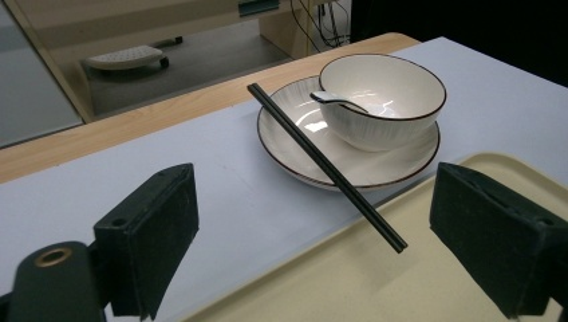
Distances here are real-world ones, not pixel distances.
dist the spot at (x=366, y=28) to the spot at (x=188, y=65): 40.5in
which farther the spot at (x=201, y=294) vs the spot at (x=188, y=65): The spot at (x=188, y=65)
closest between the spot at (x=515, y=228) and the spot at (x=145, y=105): The spot at (x=515, y=228)
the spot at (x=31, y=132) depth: 45.9in
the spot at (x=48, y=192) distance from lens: 11.0in
